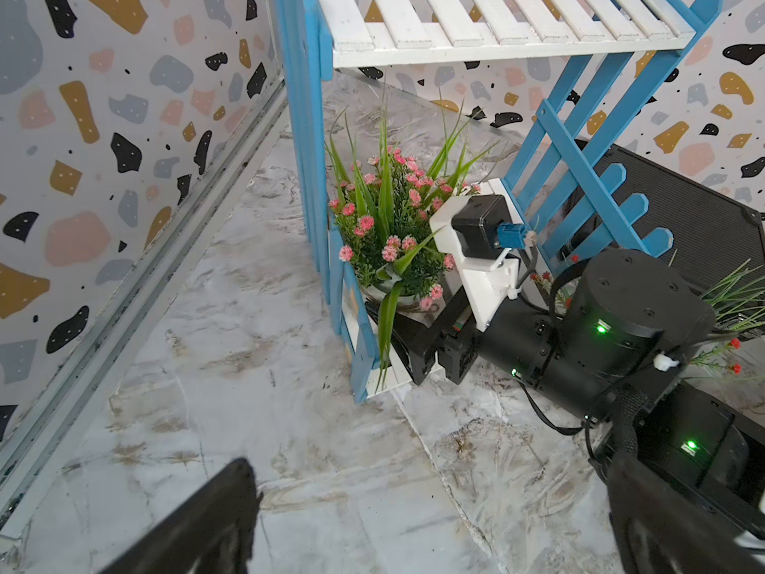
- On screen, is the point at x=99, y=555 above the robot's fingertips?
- No.
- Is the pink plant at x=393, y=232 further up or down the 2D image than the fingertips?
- Up.
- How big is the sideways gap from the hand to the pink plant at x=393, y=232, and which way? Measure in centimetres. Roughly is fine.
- Left: 3cm.
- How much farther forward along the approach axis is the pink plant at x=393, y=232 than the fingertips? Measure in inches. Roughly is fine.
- ~7in.
